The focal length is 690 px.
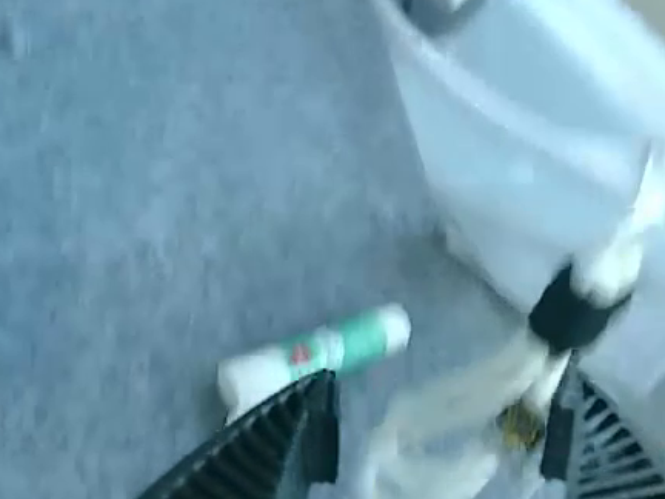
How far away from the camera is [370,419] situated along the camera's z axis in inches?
11.43

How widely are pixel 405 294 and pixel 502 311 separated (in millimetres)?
53

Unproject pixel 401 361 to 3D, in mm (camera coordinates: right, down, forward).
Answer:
(31, 50, 311)

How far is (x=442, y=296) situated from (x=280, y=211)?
90mm

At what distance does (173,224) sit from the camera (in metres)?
0.318

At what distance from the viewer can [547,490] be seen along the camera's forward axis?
29.4 centimetres

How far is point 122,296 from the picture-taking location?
0.953 ft

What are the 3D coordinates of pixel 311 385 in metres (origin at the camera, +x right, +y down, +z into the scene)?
(-0.004, 0.024, 0.124)

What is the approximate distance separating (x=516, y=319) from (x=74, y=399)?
8.09 inches

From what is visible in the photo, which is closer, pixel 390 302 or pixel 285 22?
pixel 390 302

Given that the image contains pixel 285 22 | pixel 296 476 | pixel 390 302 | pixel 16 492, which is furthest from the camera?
pixel 285 22

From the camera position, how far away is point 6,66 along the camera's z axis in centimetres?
34.4

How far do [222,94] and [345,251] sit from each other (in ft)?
0.369

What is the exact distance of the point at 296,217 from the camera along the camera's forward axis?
34.2cm

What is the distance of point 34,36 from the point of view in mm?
361

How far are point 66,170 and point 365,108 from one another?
169mm

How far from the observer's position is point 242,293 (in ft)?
1.008

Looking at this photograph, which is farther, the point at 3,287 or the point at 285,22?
the point at 285,22

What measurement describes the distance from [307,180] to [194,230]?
0.068 metres

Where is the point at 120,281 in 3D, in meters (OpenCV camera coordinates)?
(-0.086, 0.013, 0.294)

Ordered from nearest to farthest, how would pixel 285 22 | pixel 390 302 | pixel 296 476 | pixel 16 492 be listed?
pixel 296 476, pixel 16 492, pixel 390 302, pixel 285 22

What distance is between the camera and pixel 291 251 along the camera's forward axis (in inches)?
12.93

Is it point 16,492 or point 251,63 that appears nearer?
point 16,492
